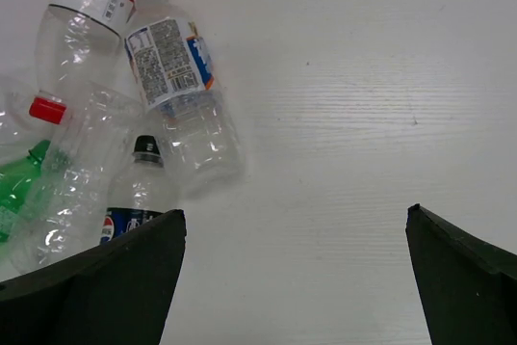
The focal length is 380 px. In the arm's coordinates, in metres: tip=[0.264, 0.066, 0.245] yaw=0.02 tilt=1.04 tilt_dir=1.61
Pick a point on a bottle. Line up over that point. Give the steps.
Bottle: at (190, 120)
Where the gripper would land: (312, 224)
Offset right in the picture ≈ -0.107 m
Offset up in the picture ≈ 0.091 m
Picture right, in the arm's axes = (cos(yaw), sin(yaw)) = (cos(0.02), sin(0.02)) = (1.000, 0.020)
Picture up, in the arm's axes = (-sin(yaw), cos(yaw)) = (-0.020, 1.000)
Move = offset right · picture right + offset up · picture up = -0.107 · (1.000, 0.020) + 0.091 · (-0.020, 1.000) = (-0.109, 0.089) m
Goal = tip + move = (0.264, 0.066) + (-0.109, 0.089) = (0.155, 0.155) m
Distance to move = √((-0.109)² + 0.089²) = 0.141 m
Already lined up (within 0.02 m)? 0.141 ≥ 0.02, so no
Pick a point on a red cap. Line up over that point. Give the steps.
Red cap: at (44, 110)
Where the gripper would land: (312, 224)
Offset right in the picture ≈ -0.244 m
Offset up in the picture ≈ 0.105 m
Picture right, in the arm's axes = (cos(yaw), sin(yaw)) = (cos(0.02), sin(0.02)) = (1.000, 0.020)
Picture up, in the arm's axes = (-sin(yaw), cos(yaw)) = (-0.020, 1.000)
Move = offset right · picture right + offset up · picture up = -0.244 · (1.000, 0.020) + 0.105 · (-0.020, 1.000) = (-0.246, 0.100) m
Goal = tip + move = (0.264, 0.066) + (-0.246, 0.100) = (0.018, 0.166) m
Distance to move = √((-0.246)² + 0.100²) = 0.266 m
Already lined up (within 0.02 m)? 0.266 ≥ 0.02, so no
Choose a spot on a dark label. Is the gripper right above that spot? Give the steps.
Dark label: at (121, 221)
Where the gripper would land: (312, 224)
Offset right in the picture ≈ -0.161 m
Offset up in the picture ≈ 0.003 m
Picture right, in the arm's axes = (cos(yaw), sin(yaw)) = (cos(0.02), sin(0.02)) = (1.000, 0.020)
Picture up, in the arm's axes = (-sin(yaw), cos(yaw)) = (-0.020, 1.000)
Move = offset right · picture right + offset up · picture up = -0.161 · (1.000, 0.020) + 0.003 · (-0.020, 1.000) = (-0.161, 0.000) m
Goal = tip + move = (0.264, 0.066) + (-0.161, 0.000) = (0.103, 0.066) m
Distance to move = √((-0.161)² + 0.000²) = 0.161 m
Lined up (within 0.02 m)? 0.161 ≥ 0.02, so no
